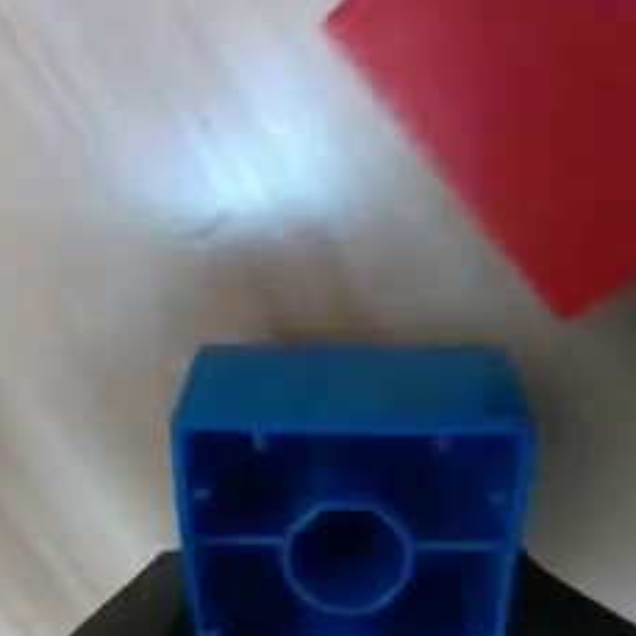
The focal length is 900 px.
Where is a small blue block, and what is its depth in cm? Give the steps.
Location: (354, 448)
Opposite edges: (187, 580), (512, 580)
Span in pixels = 512 - 187 = 325 px
Physical span: about 3.1 cm
Depth = focal length * physical span / span in pixels = 900 * 3.1 / 325 = 8.6 cm
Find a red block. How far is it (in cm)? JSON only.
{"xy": [612, 70], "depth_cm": 6.0}
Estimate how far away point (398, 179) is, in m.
0.092
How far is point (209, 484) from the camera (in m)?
0.086
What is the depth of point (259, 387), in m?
0.088
